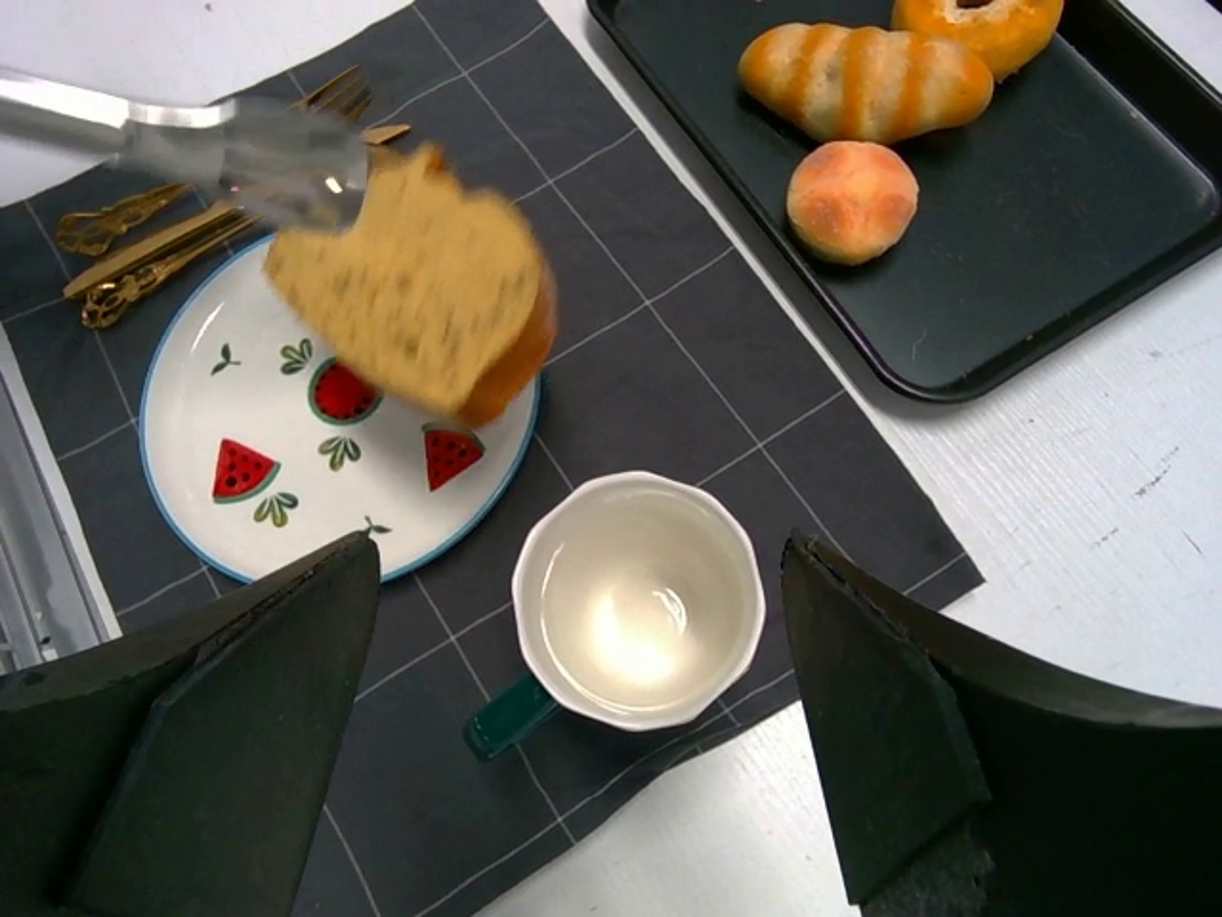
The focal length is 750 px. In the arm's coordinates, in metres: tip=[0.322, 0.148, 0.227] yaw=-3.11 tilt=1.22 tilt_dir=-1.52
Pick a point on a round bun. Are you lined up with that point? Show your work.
Round bun: at (850, 201)
Where the gripper would land if it went straight down: (621, 649)
Gap right in the image ≈ 0.114 m
Gap up in the image ≈ 0.214 m
Image right, in the arm's axes = (cos(yaw), sin(yaw)) = (cos(-3.11), sin(-3.11)) = (-1.000, -0.032)
Image up, in the arm's axes = (-sin(yaw), cos(yaw)) = (0.032, -1.000)
Move = gap right * image right + gap up * image up = 0.114 * (-1.000, -0.032) + 0.214 * (0.032, -1.000) = (-0.107, -0.218) m
Goal = tip + move = (0.322, 0.148) + (-0.107, -0.218) = (0.215, -0.070) m
Distance to move = sqrt((-0.107)^2 + (-0.218)^2) = 0.243 m
Lined up (within 0.02 m)? 0.243 >= 0.02, so no
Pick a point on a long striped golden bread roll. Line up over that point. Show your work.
Long striped golden bread roll: at (871, 85)
Where the gripper would land if it went straight down: (621, 649)
Gap right in the image ≈ 0.129 m
Gap up in the image ≈ 0.279 m
Image right, in the arm's axes = (cos(yaw), sin(yaw)) = (cos(-3.11), sin(-3.11)) = (-1.000, -0.032)
Image up, in the arm's axes = (-sin(yaw), cos(yaw)) = (0.032, -1.000)
Move = gap right * image right + gap up * image up = 0.129 * (-1.000, -0.032) + 0.279 * (0.032, -1.000) = (-0.120, -0.283) m
Goal = tip + move = (0.322, 0.148) + (-0.120, -0.283) = (0.202, -0.135) m
Distance to move = sqrt((-0.120)^2 + (-0.283)^2) = 0.307 m
Lined up before the move (within 0.02 m)? 0.307 >= 0.02, so no
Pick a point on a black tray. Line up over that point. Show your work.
Black tray: at (1062, 205)
Where the gripper would land if it went straight down: (621, 649)
Gap right in the image ≈ 0.236 m
Gap up in the image ≈ 0.233 m
Image right, in the arm's axes = (cos(yaw), sin(yaw)) = (cos(-3.11), sin(-3.11)) = (-1.000, -0.032)
Image up, in the arm's axes = (-sin(yaw), cos(yaw)) = (0.032, -1.000)
Move = gap right * image right + gap up * image up = 0.236 * (-1.000, -0.032) + 0.233 * (0.032, -1.000) = (-0.229, -0.241) m
Goal = tip + move = (0.322, 0.148) + (-0.229, -0.241) = (0.093, -0.093) m
Distance to move = sqrt((-0.229)^2 + (-0.241)^2) = 0.332 m
Lined up before the move (within 0.02 m)? 0.332 >= 0.02, so no
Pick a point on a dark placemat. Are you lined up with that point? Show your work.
Dark placemat: at (684, 377)
Where the gripper would land if it went straight down: (621, 649)
Gap right in the image ≈ 0.031 m
Gap up in the image ≈ 0.137 m
Image right, in the arm's axes = (cos(yaw), sin(yaw)) = (cos(-3.11), sin(-3.11)) = (-1.000, -0.032)
Image up, in the arm's axes = (-sin(yaw), cos(yaw)) = (0.032, -1.000)
Move = gap right * image right + gap up * image up = 0.031 * (-1.000, -0.032) + 0.137 * (0.032, -1.000) = (-0.027, -0.138) m
Goal = tip + move = (0.322, 0.148) + (-0.027, -0.138) = (0.295, 0.010) m
Distance to move = sqrt((-0.027)^2 + (-0.138)^2) = 0.141 m
Lined up (within 0.02 m)? 0.141 >= 0.02, so no
